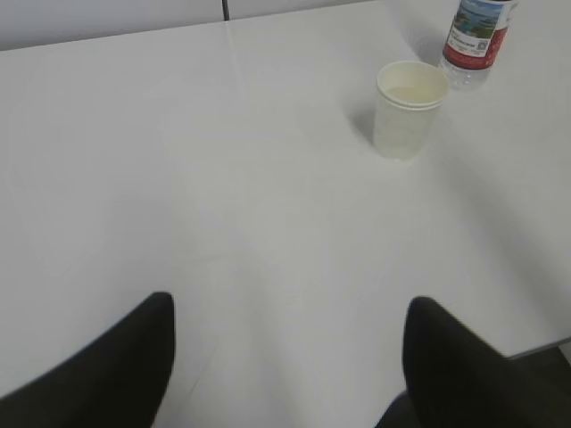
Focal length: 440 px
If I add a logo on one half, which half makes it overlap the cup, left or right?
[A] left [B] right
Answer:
B
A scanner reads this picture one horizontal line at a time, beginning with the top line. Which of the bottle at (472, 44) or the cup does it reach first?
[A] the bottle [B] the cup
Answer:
A
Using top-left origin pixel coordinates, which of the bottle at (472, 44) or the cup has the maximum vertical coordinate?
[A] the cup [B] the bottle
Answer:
A
